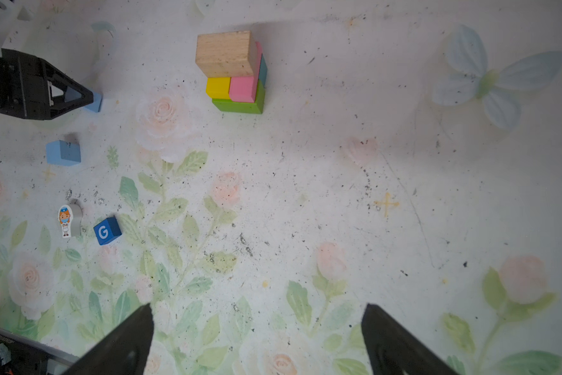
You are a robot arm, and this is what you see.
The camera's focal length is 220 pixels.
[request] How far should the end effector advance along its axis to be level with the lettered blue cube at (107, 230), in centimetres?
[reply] 20.7
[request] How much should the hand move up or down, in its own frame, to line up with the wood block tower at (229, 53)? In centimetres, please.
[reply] up by 10.9
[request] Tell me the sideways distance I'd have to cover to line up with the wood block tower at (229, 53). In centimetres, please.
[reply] left by 2.7
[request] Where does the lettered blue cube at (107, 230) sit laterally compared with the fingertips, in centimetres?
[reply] left by 22.3
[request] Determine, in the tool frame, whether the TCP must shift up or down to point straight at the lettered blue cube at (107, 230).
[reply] down
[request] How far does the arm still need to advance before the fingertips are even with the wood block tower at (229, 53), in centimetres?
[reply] 19.5
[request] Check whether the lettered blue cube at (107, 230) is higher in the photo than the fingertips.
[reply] yes
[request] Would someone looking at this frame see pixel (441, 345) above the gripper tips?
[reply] no
